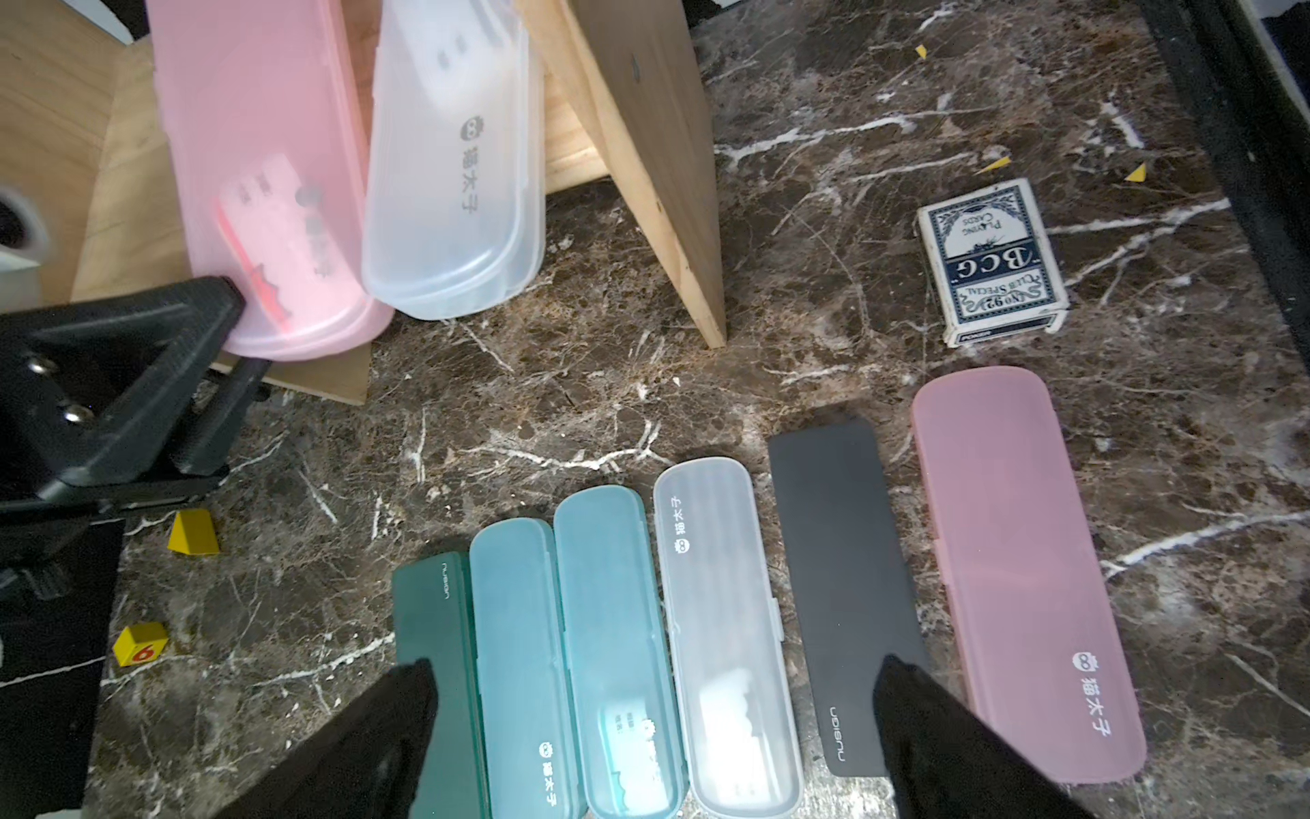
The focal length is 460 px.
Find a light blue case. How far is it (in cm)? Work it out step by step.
Position in the image: (625, 709)
Endpoints: (568, 661), (666, 648)
Span in the image = √((666 - 568)² + (661 - 648)²) = 99 px
Physical span ≈ 7.8 cm
Depth = focal length × physical span / span in the image = 460 × 7.8 / 99 = 36.2 cm
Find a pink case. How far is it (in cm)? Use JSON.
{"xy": [1048, 678], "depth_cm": 25.8}
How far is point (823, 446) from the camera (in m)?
0.315
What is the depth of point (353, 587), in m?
0.451
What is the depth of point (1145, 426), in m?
0.277
